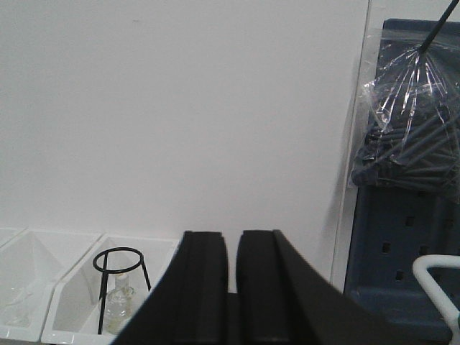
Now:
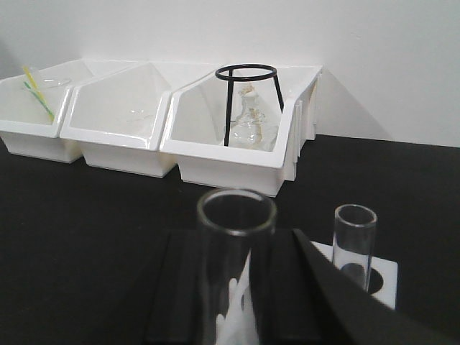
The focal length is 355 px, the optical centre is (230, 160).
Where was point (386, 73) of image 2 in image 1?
hidden
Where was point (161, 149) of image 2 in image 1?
[42, 341]
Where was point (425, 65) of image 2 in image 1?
hidden
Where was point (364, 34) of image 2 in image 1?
[207, 221]
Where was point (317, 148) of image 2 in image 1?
hidden
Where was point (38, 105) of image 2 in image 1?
out of view
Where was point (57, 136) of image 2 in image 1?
out of view
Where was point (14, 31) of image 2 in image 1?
out of view
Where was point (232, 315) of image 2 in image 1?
out of view
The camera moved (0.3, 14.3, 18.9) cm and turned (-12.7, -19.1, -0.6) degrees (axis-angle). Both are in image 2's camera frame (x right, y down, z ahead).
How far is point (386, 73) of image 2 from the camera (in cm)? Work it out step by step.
Match in image 1: hidden, so can't triangulate
Depth by eye ≈ 51.5 cm
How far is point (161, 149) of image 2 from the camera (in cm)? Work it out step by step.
Match in image 1: (42, 341)
Lens distortion: small
With the camera's turn undone = (42, 341) rotated by (12.7, 19.1, 0.6) degrees = (182, 236)
Disparity in y = 236 − 149 = 87 px
Pixels from centre = 236 − 160 = 76 px
Depth = (focal length × move down − pixels from centre × move ahead) / disparity = (355 × 14.3 − 76 × 18.9) / 87 = (5076.5 − 1436.4) / 87 = 3640.1 / 87 = 41.8 cm
